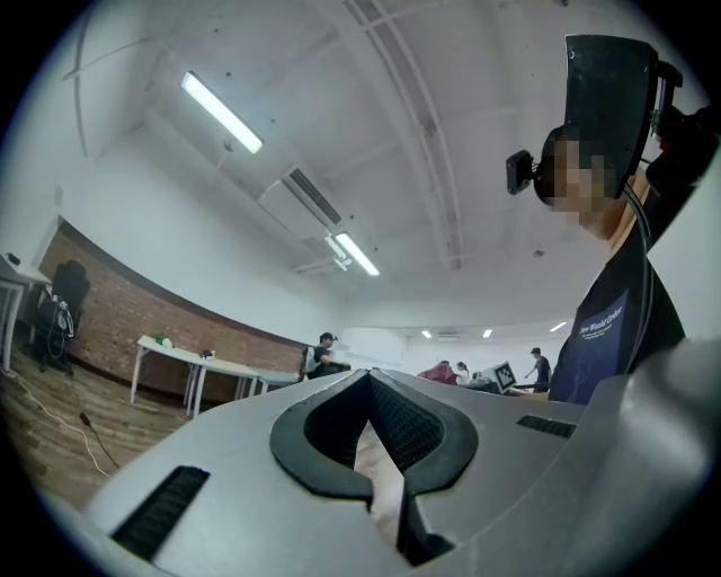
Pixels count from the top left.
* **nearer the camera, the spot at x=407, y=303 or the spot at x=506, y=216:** the spot at x=506, y=216
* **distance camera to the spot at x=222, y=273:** 2.27 meters
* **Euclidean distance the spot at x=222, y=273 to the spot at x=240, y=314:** 0.75 meters
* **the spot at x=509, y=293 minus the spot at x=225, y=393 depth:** 0.80 meters
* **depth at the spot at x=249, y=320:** 2.61 meters
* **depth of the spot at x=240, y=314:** 2.48 meters
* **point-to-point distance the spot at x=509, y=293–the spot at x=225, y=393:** 5.56 meters
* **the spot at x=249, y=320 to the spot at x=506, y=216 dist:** 4.75 meters
